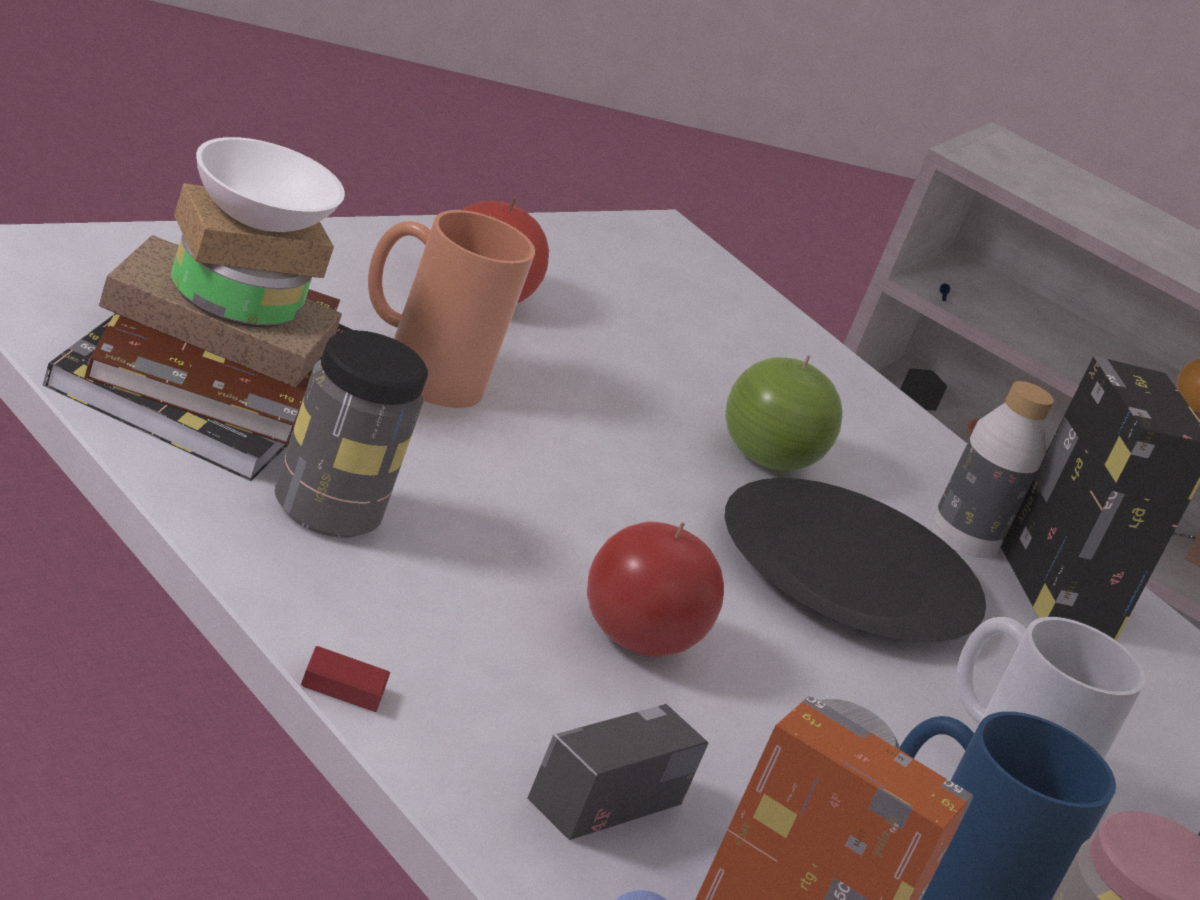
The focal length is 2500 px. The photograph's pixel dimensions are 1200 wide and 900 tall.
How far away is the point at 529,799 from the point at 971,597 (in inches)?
17.74

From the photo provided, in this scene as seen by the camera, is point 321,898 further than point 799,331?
Yes

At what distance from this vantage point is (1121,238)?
2.610m

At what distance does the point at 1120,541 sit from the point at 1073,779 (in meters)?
0.341

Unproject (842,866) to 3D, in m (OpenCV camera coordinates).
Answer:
(0.111, 0.190, 1.140)

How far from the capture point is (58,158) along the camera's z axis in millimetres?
3736

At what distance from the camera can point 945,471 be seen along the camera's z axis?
1.845m

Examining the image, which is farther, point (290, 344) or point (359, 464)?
point (290, 344)

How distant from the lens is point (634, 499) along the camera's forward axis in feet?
5.398

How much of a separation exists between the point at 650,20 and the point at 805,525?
10.105 ft

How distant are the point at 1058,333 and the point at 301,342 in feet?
4.511

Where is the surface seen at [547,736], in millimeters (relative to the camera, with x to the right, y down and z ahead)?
(-29, 158, 1377)

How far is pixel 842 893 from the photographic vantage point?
1144 millimetres

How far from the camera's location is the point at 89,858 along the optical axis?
2428mm

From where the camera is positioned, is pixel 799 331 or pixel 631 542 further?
pixel 799 331

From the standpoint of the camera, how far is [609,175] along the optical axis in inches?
174.32

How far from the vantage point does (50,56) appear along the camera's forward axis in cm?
404.9
